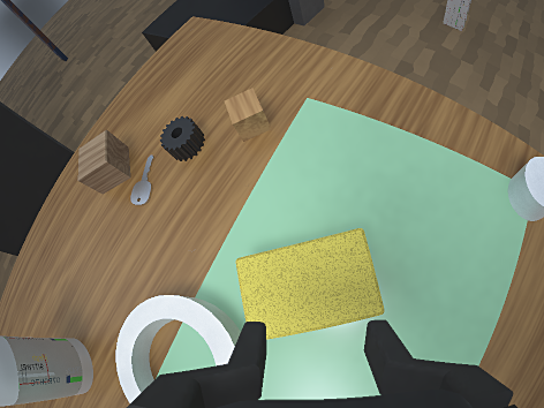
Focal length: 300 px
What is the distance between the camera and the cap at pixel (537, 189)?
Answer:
0.157 metres
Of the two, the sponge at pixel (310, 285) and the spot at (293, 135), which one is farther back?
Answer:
the spot at (293, 135)
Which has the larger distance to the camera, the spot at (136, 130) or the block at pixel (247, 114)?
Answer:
the spot at (136, 130)
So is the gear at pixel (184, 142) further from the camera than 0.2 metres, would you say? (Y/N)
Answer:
Y
